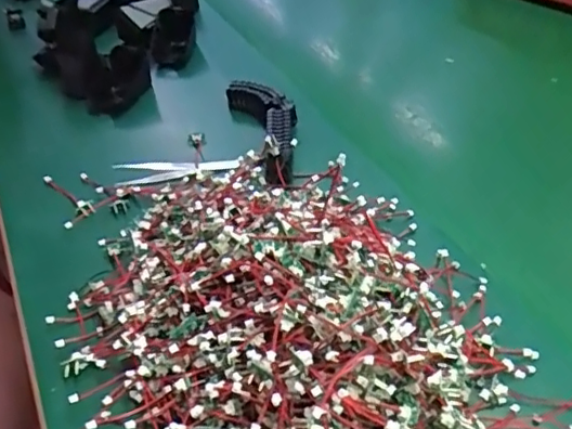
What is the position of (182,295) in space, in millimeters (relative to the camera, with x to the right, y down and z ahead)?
(-63, 49, 382)

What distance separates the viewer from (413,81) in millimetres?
1416

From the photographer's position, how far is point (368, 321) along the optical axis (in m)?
0.33

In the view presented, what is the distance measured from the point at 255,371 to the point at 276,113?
0.30 m

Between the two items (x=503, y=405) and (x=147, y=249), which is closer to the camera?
(x=503, y=405)

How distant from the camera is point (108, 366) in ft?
1.24

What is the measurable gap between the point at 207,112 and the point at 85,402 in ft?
1.32

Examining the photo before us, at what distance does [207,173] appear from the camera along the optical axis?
1.731 feet

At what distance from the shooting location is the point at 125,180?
20.71 inches

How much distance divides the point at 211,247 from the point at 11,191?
22.2 centimetres

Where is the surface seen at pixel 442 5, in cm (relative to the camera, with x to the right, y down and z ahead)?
(31.7, -42.2, 127.3)

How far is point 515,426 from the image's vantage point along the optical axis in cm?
34.4

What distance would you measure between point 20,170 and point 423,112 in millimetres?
1067

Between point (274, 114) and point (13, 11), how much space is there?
0.45 m

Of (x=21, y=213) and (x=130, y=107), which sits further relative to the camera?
(x=130, y=107)

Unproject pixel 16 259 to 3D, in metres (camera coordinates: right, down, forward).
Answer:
(-0.199, 0.033, 0.463)

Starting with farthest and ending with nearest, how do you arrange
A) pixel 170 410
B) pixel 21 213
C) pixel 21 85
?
pixel 21 85 > pixel 21 213 > pixel 170 410

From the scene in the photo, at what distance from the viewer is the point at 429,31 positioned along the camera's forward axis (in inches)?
52.06

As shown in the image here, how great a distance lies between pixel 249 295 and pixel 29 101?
0.41 m

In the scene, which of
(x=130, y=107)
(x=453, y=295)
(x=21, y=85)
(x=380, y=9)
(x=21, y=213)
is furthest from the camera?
(x=380, y=9)

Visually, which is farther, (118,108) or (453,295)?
(118,108)

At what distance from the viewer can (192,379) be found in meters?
0.35

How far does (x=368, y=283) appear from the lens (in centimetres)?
35.3
